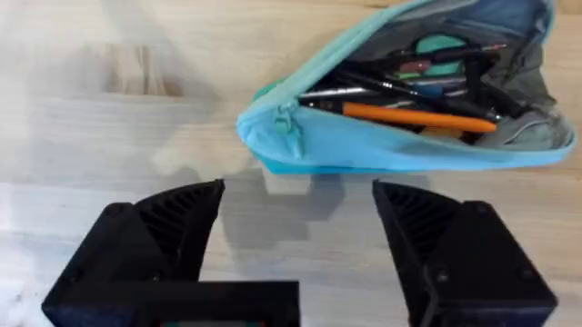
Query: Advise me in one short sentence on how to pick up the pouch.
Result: Grip its fabric gently and keep it level so that nothing spills out of the open top.
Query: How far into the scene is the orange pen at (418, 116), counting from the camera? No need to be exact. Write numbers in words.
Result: twenty-five centimetres
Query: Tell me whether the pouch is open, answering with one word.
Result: Yes
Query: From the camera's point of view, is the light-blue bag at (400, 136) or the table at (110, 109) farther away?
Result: the table
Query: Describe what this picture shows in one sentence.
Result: A black two-fingered gripper is positioned over a pale wooden surface, facing an open light-blue zippered pouch filled with pens and other writing tools.
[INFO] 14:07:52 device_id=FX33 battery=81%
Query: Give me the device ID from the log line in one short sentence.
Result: The device ID is FX33.
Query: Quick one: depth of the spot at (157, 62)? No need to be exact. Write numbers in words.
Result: thirty-one centimetres
